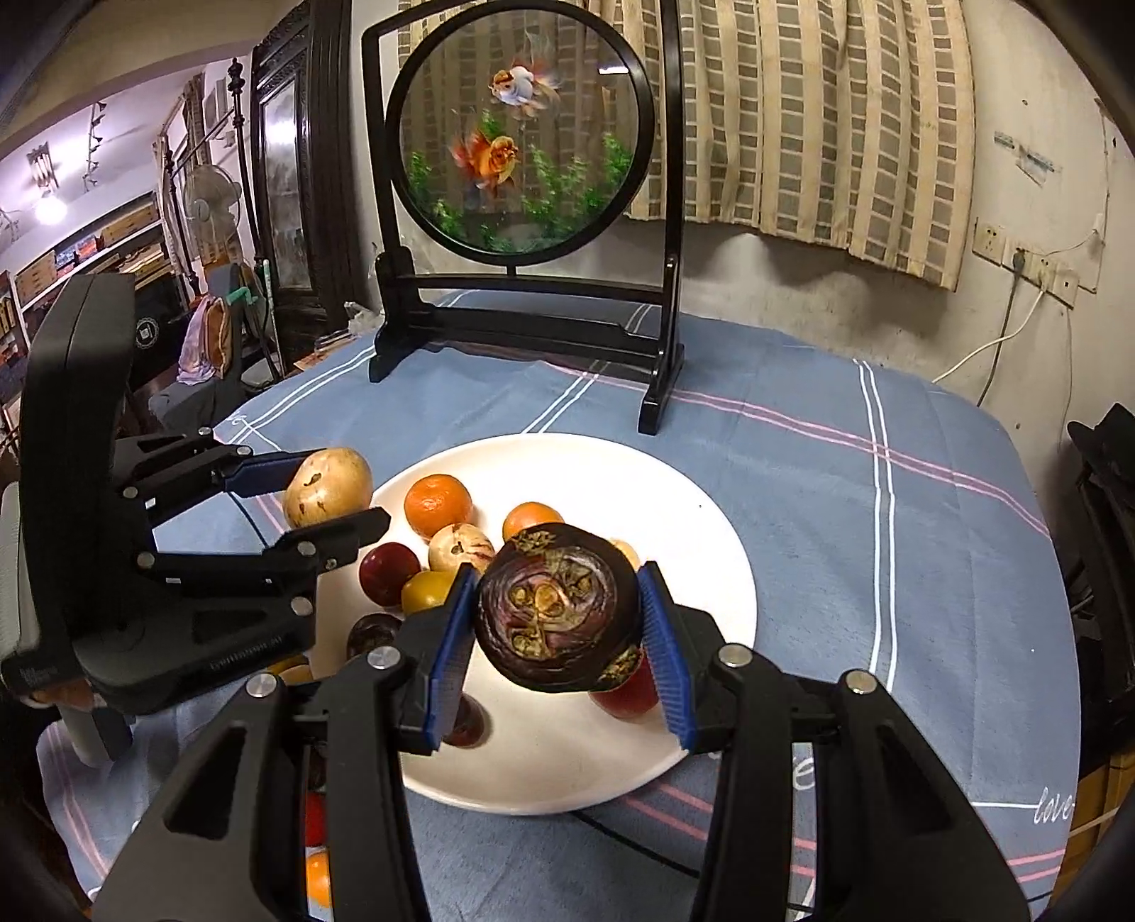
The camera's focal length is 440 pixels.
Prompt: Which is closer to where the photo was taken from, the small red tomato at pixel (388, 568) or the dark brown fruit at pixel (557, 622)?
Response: The nearer one is the dark brown fruit.

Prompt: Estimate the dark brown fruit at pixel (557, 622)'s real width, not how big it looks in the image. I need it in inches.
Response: The dark brown fruit at pixel (557, 622): about 1.6 in.

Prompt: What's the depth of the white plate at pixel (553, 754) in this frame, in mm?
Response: That's 175 mm.

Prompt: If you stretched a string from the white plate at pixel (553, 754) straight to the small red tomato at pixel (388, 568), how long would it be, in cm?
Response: 13.4 cm

